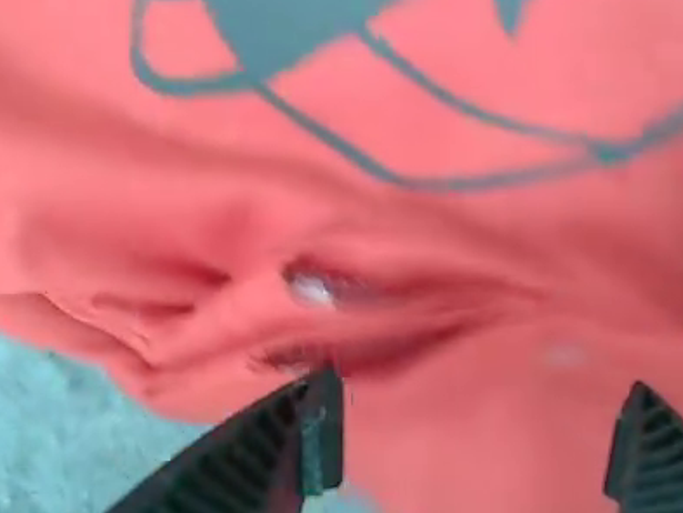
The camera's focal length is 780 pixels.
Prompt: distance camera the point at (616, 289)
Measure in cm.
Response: about 16 cm

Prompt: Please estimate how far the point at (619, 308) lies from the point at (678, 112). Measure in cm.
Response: about 4 cm

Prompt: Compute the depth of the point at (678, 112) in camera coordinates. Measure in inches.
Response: about 6 in

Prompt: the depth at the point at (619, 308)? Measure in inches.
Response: about 6 in

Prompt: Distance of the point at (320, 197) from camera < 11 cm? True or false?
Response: false

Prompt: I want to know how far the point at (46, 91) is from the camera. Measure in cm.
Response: about 16 cm

